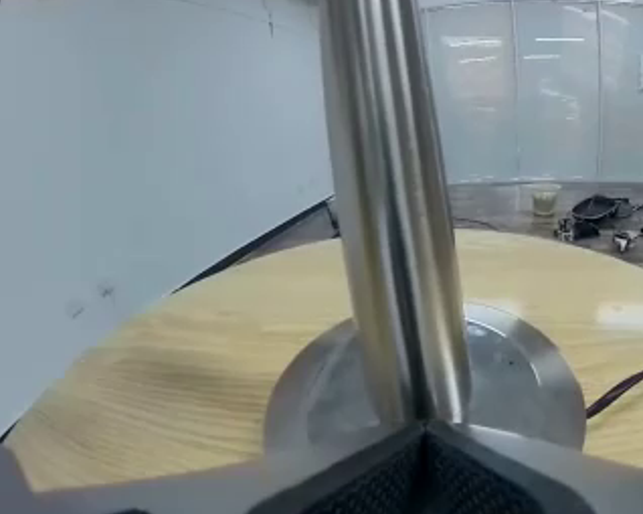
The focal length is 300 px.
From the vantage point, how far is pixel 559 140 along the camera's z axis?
3.002 m

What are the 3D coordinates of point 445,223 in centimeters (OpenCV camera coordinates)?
(3.7, -1.1, 8.7)

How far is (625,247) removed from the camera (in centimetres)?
129.9

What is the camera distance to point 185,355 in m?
0.259

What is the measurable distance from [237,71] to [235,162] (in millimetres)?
880

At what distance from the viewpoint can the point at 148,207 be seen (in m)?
2.178

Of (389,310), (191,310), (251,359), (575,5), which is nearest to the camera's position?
(389,310)

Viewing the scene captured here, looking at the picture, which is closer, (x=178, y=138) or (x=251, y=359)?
(x=251, y=359)

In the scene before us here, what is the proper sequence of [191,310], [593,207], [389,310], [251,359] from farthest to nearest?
1. [593,207]
2. [191,310]
3. [251,359]
4. [389,310]

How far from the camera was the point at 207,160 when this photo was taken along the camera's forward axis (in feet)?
8.479

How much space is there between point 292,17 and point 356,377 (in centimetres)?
431.0

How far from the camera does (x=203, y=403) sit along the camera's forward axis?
20.0 centimetres

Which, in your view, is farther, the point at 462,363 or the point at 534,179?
the point at 534,179

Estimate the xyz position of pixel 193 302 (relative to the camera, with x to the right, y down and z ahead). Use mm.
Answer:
(-146, 49, 351)

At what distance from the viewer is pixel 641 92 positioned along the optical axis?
2.152 metres

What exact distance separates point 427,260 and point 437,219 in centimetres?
1.3

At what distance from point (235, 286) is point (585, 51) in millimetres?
4599

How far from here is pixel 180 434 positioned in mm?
179

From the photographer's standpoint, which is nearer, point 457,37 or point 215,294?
point 215,294

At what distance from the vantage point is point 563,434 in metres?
0.079

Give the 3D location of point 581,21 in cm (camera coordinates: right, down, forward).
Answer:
(288.1, -305.3, 228.4)

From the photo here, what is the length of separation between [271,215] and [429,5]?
337.0 centimetres

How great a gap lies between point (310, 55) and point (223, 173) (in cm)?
209.7
